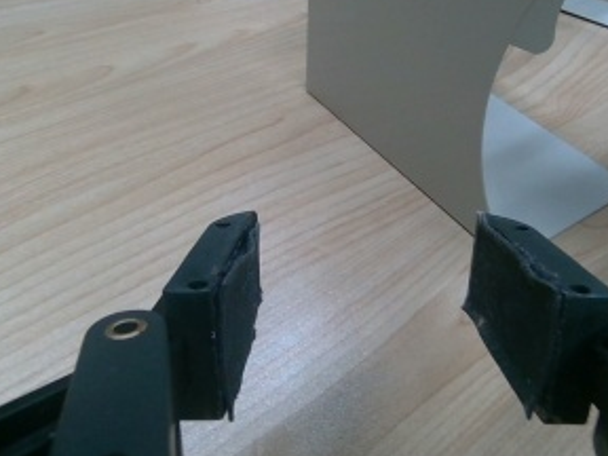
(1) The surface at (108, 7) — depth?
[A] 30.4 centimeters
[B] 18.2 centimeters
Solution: A
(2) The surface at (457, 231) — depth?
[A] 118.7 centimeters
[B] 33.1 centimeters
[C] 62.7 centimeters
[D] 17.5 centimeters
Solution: D
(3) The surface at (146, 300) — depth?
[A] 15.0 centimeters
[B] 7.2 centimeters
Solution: A
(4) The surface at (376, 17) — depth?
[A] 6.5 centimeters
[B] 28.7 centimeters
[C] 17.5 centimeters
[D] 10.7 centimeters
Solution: C
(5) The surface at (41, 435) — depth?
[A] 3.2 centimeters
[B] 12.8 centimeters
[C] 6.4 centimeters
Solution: C
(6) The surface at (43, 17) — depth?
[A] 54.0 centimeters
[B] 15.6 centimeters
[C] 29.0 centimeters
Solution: C
